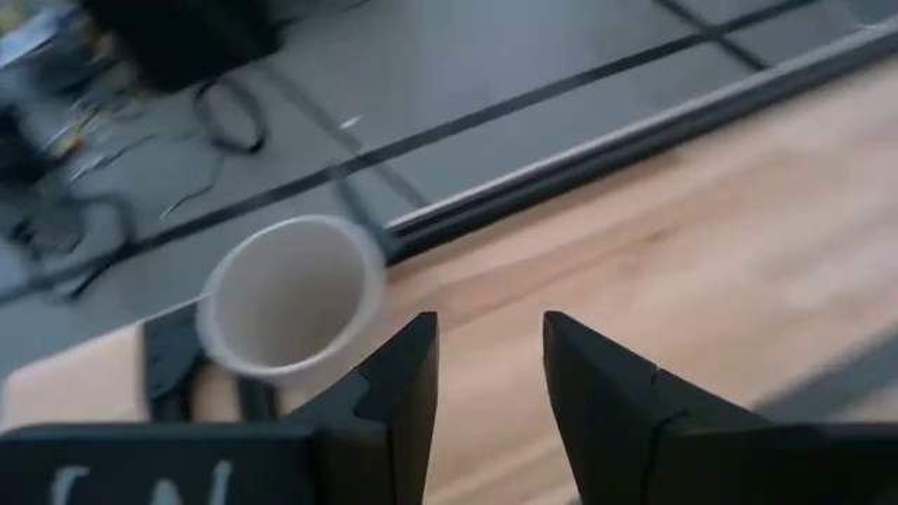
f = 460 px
<question>The gripper needs to line up with the white cup at column 288, row 296; what side-to-side move does that take?</question>
<answer>left: 9.9 cm</answer>
<question>Determine if the end effector, advanced 9 cm along its pointing direction, would still be short of the white cup at column 288, row 296. (Y/N)</question>
<answer>Y</answer>
